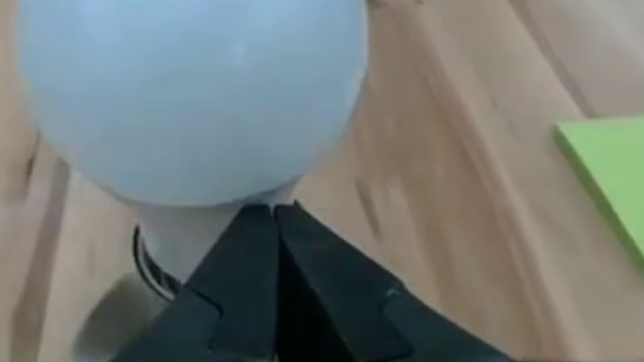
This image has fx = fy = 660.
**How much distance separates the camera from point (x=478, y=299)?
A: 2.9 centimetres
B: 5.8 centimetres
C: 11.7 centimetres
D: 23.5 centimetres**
D: 23.5 centimetres

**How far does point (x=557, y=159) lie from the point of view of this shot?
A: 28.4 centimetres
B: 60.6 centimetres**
A: 28.4 centimetres

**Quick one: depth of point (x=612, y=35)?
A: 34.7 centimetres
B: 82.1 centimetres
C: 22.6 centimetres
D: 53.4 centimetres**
A: 34.7 centimetres

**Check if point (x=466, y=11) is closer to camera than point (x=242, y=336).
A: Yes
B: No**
B: No

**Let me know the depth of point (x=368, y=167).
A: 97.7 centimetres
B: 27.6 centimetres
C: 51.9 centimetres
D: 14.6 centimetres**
B: 27.6 centimetres

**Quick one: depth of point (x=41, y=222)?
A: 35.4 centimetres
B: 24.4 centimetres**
B: 24.4 centimetres

